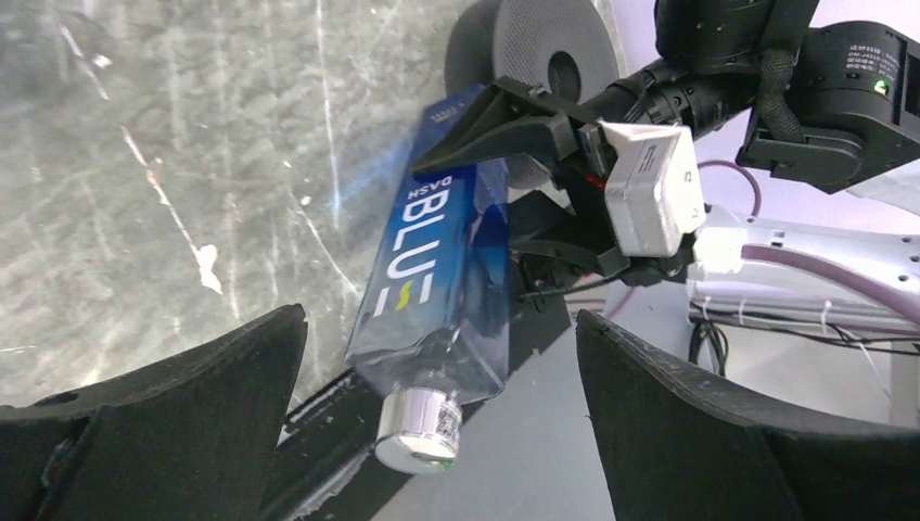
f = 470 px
> Camera-to-blue-labelled bottle at x=426, y=353 range?
(a) 12 inches
(b) 8 inches
(c) 30 inches
(d) 19 inches
b
> Am I right that the blue-labelled bottle at x=426, y=353 is wider than 1.6 inches?
(a) No
(b) Yes
b
